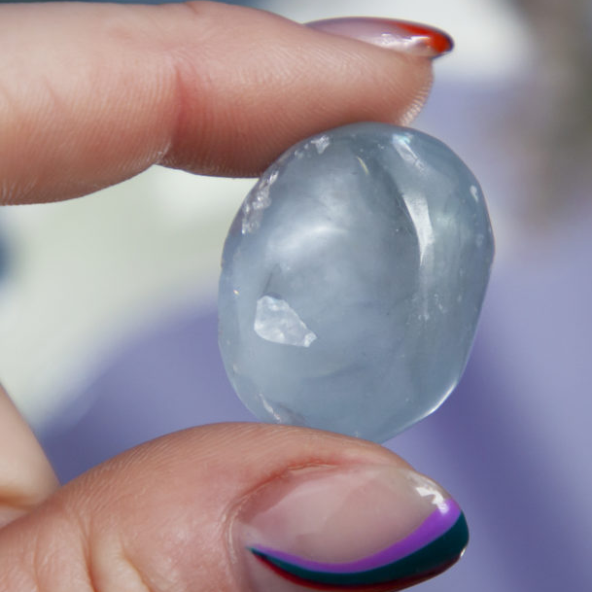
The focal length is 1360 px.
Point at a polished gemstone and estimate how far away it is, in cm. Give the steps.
Pixel: (356, 280)
Opposite edges: (300, 423), (408, 128)
Size in pixels = √((408 - 300)² + (423 - 128)²) = 314 px
Real size ≈ 2.4 cm
Distance from the camera = focal length · real size / size in pixels = 1360 · 2.4 / 314 = 10.4 cm
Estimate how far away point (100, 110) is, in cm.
11.9
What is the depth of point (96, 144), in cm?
12.1
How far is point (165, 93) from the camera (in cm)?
12.2
